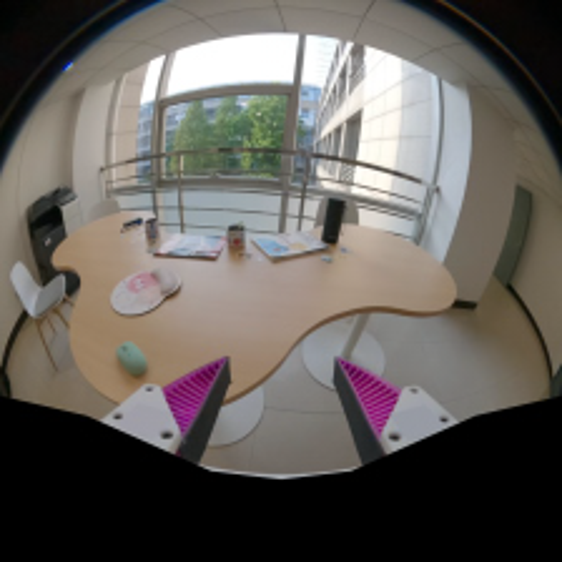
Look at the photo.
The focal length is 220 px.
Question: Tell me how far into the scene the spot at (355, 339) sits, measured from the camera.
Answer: 123.8 cm.

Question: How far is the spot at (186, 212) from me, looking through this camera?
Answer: 223.0 cm.

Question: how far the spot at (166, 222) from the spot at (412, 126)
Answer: 312.8 cm.

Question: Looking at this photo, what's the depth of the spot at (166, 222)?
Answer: 231.6 cm.

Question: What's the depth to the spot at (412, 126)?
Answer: 165.9 cm.

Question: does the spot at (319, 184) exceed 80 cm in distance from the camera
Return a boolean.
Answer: True

